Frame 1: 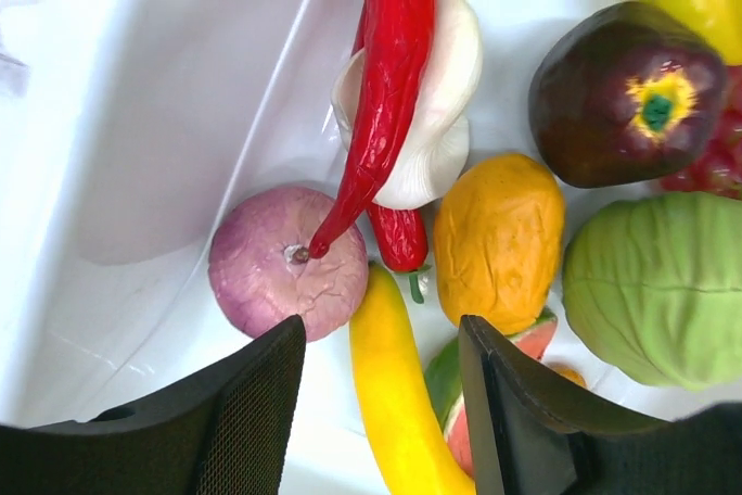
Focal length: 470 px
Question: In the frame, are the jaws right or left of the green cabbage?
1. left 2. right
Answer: 1

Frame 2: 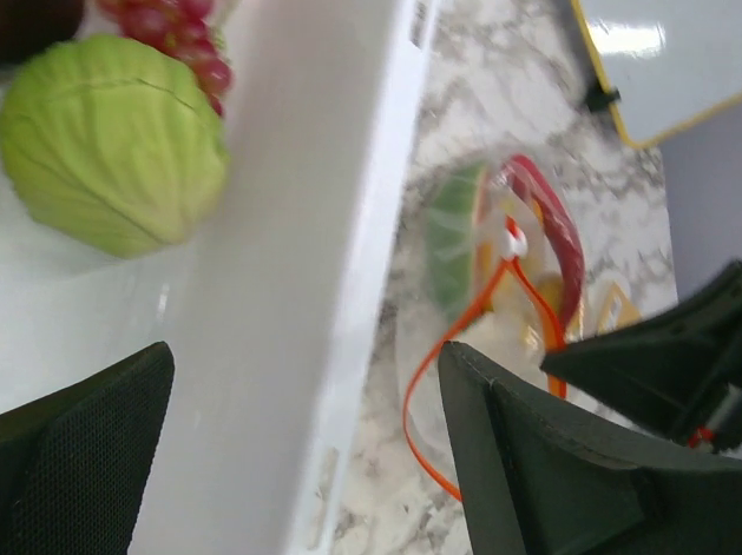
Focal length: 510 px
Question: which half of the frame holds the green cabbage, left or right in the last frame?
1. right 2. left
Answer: 2

